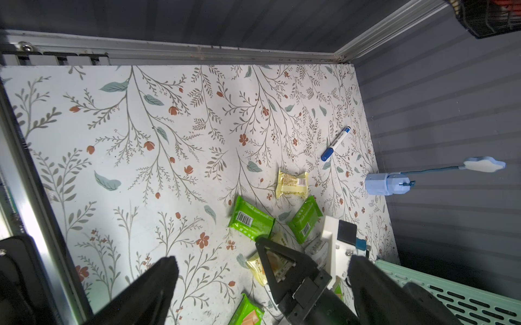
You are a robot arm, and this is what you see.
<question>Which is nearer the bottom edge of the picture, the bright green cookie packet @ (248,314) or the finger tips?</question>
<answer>the bright green cookie packet @ (248,314)</answer>
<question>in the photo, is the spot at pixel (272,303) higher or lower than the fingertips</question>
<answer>lower</answer>
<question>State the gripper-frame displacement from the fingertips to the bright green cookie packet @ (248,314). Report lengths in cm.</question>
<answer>left: 1.7, down: 23.6 and forward: 9.0</answer>
